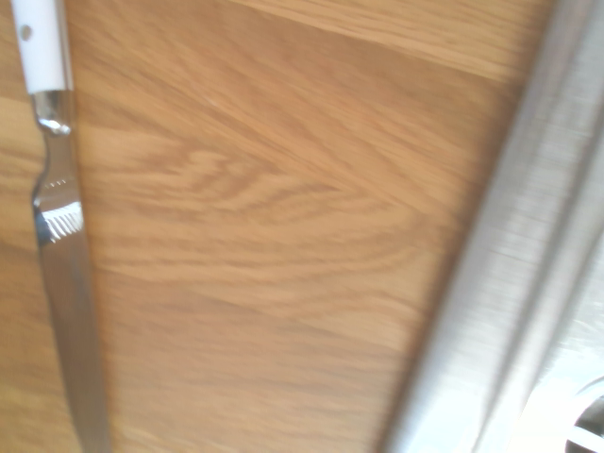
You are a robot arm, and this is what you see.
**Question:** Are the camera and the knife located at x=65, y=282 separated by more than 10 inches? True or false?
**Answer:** false

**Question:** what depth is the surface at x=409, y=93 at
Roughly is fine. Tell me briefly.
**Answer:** Estimated at 8 inches.

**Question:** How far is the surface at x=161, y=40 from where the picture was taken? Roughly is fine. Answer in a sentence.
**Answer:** Its depth is about 8 inches.

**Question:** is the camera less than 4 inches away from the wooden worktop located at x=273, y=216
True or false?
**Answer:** false

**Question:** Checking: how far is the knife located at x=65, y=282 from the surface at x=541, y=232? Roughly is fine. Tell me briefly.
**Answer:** Around 7 inches, point to point.

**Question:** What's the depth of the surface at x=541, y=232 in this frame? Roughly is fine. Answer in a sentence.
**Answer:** It's roughly 8 inches from the lens.

